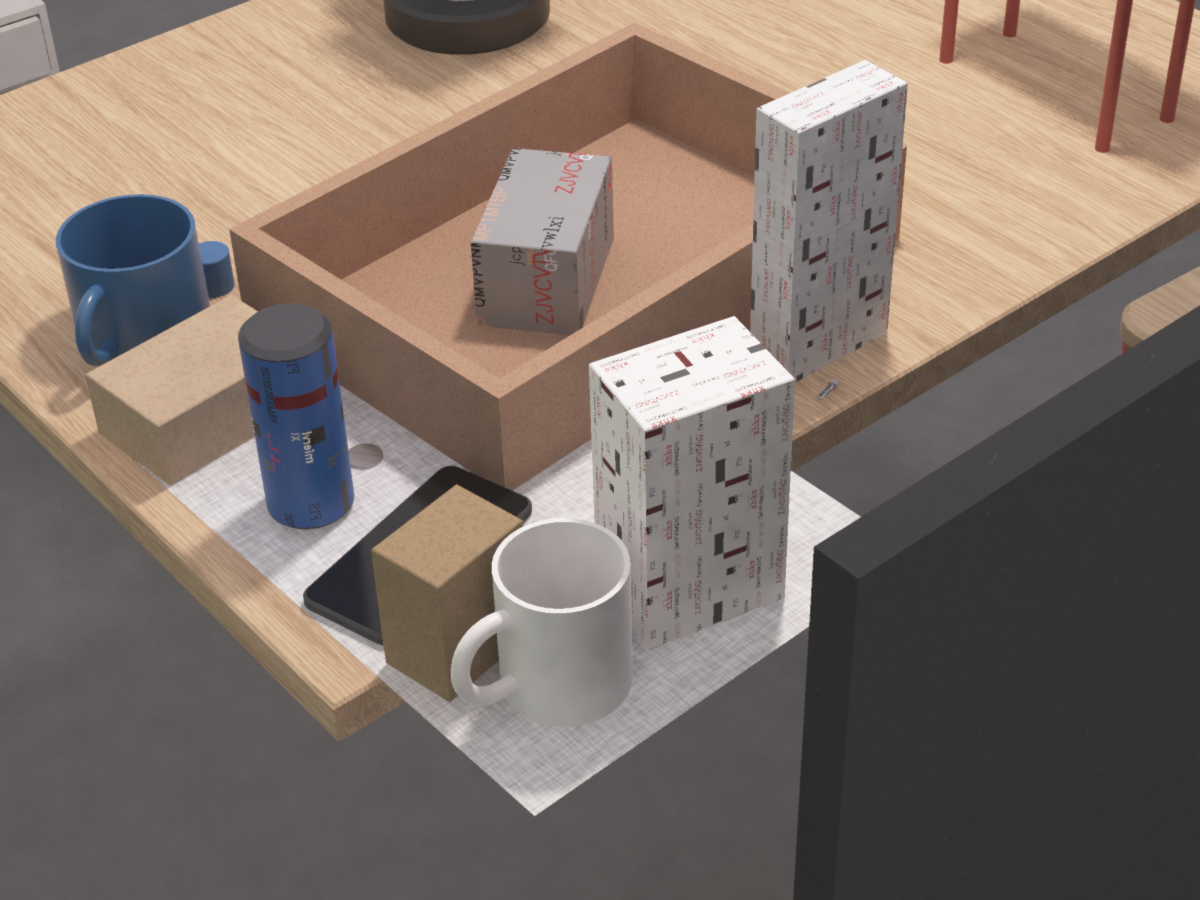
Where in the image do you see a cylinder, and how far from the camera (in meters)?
(217, 268), 1.395 meters

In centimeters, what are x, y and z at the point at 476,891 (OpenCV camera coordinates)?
(-12.9, 46.2, 214.1)

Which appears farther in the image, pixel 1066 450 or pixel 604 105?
pixel 604 105

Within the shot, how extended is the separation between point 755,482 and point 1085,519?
384 millimetres

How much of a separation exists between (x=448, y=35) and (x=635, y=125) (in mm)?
191

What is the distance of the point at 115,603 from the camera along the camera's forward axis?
2.488 m

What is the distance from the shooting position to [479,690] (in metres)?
1.076

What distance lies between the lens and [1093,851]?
89.3 centimetres

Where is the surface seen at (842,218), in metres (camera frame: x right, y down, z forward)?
(0.150, -0.143, 1.264)

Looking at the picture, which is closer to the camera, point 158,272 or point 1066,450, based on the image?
point 1066,450

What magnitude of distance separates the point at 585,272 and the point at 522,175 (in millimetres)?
87

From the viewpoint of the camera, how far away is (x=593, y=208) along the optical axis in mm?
1358

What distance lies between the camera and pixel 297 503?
3.955ft

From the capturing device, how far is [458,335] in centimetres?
136.4

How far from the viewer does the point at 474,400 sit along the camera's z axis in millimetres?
1216

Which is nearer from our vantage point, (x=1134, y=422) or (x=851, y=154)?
(x=1134, y=422)

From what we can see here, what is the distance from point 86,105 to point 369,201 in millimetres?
341

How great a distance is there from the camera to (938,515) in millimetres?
663
